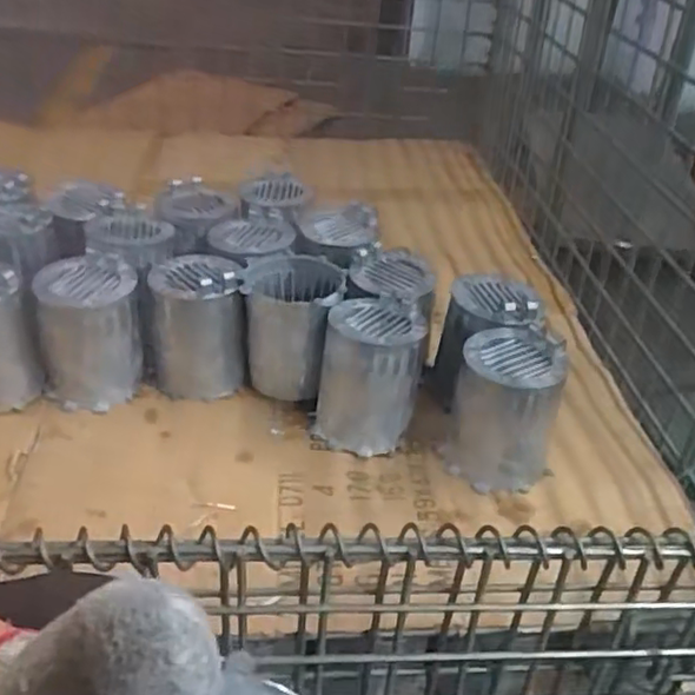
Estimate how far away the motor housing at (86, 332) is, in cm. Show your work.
Opposite edges: (88, 253), (89, 410)
Physical span ≈ 14.8 cm
Span in the image = √((89 - 88)² + (410 - 253)²) = 157 px
Focal length ≈ 740 px
Depth = focal length × physical span / span in the image = 740 × 14.8 / 157 = 69.8 cm
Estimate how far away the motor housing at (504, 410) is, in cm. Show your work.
Opposite edges: (522, 327), (487, 492)
Physical span ≈ 14.8 cm
Span in the image = √((522 - 487)² + (492 - 327)²) = 169 px
Depth = focal length × physical span / span in the image = 740 × 14.8 / 169 = 64.8 cm
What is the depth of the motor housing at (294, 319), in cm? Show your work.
Opposite edges: (293, 254), (293, 402)
Physical span ≈ 14.5 cm
Span in the image = 402 - 254 = 148 px
Depth = focal length × physical span / span in the image = 740 × 14.5 / 148 = 72.5 cm
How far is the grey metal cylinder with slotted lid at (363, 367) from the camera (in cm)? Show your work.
Opposite edges: (382, 297), (358, 457)
Physical span ≈ 14.6 cm
Span in the image = √((382 - 358)² + (457 - 297)²) = 162 px
Depth = focal length × physical span / span in the image = 740 × 14.6 / 162 = 66.7 cm
